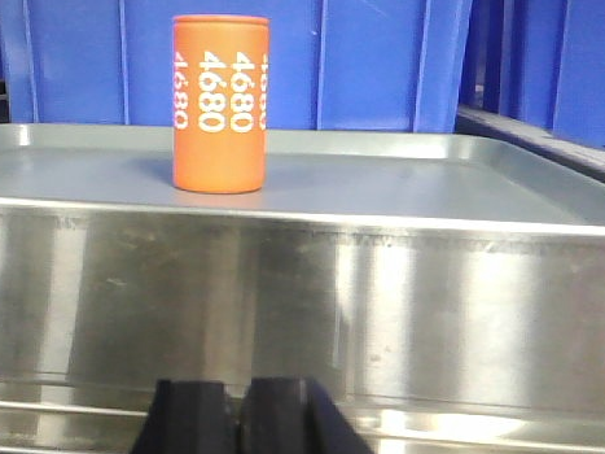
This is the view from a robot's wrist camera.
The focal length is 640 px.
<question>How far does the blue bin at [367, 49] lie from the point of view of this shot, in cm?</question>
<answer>about 43.7 cm</answer>
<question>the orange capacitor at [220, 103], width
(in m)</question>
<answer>about 0.044 m</answer>
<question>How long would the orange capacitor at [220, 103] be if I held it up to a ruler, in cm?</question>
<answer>about 8.1 cm</answer>
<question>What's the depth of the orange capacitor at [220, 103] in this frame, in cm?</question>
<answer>about 29.0 cm</answer>
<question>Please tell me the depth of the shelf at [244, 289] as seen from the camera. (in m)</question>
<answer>about 0.217 m</answer>
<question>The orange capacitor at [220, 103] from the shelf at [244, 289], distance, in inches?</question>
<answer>about 4.3 in</answer>
